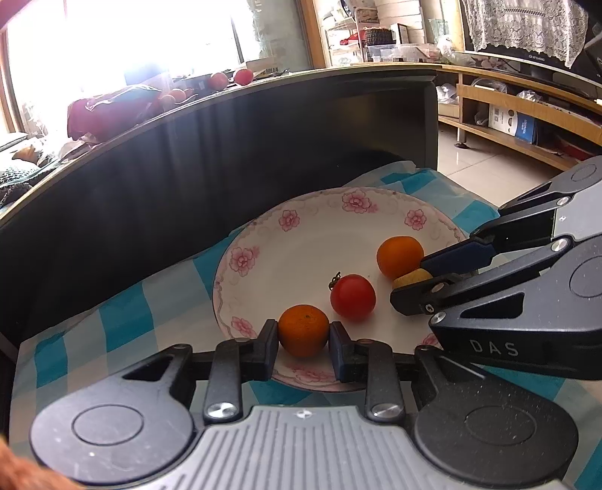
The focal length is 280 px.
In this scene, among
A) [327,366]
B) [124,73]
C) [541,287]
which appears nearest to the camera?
[541,287]

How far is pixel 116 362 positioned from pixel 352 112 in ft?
1.036

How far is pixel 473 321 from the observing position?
0.079m

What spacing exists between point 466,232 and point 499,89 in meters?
1.015

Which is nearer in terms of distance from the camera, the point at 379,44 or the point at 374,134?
the point at 374,134

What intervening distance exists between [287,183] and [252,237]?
74 millimetres

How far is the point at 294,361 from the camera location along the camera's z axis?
0.147m

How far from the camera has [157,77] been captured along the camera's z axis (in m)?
0.381

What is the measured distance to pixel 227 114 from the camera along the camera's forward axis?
0.196 metres

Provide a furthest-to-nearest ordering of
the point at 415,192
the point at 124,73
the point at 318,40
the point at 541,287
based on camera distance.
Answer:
the point at 318,40
the point at 124,73
the point at 415,192
the point at 541,287

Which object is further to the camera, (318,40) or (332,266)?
(318,40)

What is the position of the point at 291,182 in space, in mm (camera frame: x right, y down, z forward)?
(-12, -76, 266)

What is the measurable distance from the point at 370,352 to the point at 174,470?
7.5 centimetres

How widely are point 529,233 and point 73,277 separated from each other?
0.345 m

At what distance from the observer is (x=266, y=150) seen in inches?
9.20

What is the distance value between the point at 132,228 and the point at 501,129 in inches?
50.55

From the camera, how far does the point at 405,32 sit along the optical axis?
47.03 inches

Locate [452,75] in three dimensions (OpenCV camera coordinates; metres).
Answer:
(0.702, -0.868, 0.961)

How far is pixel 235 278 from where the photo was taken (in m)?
0.198

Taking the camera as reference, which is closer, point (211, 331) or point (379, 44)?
point (211, 331)

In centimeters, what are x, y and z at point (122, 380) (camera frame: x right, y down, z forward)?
(-5.3, 3.5, 6.4)

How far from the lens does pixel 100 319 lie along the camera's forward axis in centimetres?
20.9

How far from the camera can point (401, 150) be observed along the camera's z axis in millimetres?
315
